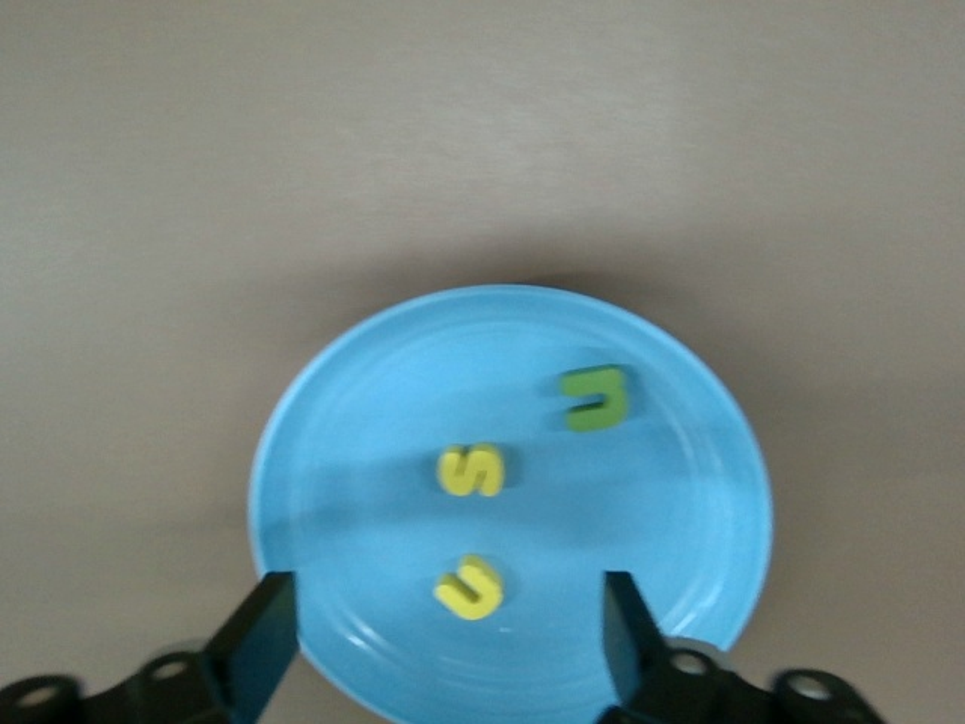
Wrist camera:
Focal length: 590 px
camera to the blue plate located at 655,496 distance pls approximately 23.3 cm
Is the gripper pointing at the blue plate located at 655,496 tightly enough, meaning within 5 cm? no
